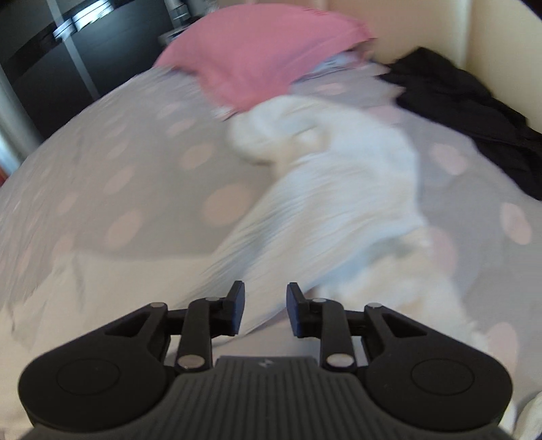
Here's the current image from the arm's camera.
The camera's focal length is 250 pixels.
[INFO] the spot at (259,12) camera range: 53 cm
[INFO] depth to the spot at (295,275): 21 cm
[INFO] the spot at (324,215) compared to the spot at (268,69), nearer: the spot at (324,215)
